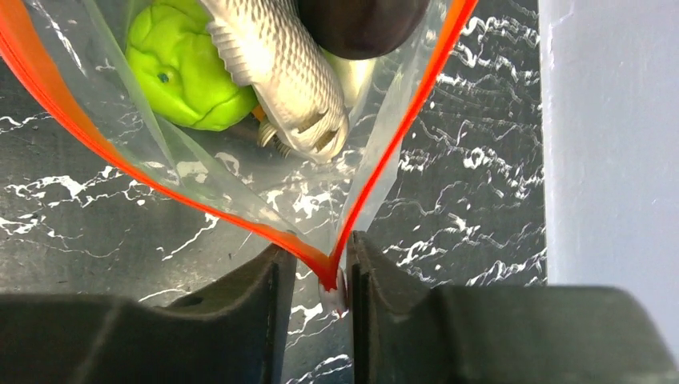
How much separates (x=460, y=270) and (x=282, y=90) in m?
0.350

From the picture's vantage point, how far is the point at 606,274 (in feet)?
1.645

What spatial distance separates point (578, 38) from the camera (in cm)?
52.0

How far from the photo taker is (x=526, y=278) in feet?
1.691

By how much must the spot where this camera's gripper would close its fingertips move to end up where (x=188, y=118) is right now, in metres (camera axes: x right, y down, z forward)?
(-0.065, -0.055, 0.019)

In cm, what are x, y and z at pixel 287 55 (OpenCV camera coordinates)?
(-2.3, -6.2, 15.3)

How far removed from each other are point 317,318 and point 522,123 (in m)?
0.410

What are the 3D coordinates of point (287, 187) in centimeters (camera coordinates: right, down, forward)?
(-4.5, -0.7, 29.9)

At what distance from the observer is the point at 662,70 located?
0.444 m

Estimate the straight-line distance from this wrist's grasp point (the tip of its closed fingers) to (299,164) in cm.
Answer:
16.4

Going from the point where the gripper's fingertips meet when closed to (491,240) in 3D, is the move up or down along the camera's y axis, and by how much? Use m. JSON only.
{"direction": "down", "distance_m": 0.043}

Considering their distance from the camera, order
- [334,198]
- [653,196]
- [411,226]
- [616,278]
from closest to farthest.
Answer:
1. [334,198]
2. [411,226]
3. [653,196]
4. [616,278]

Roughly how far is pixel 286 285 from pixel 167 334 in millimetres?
59

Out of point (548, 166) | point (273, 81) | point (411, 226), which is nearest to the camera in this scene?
point (273, 81)

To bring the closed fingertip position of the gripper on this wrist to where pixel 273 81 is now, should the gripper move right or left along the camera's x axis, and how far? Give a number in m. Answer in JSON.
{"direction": "left", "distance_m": 0.021}

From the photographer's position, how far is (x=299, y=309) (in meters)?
0.305

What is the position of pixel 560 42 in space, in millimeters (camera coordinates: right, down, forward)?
(347, -242, 541)

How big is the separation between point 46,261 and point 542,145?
0.610 metres

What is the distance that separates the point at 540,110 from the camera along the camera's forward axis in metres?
0.540

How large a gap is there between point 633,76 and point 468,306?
608 millimetres

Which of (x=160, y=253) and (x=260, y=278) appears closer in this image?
(x=260, y=278)

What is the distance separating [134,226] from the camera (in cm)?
23.5

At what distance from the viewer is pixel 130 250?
0.768 ft

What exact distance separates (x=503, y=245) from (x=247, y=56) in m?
0.448

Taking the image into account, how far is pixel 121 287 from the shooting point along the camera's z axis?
231mm

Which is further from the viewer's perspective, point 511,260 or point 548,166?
point 548,166

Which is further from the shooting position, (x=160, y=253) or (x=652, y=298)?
(x=652, y=298)
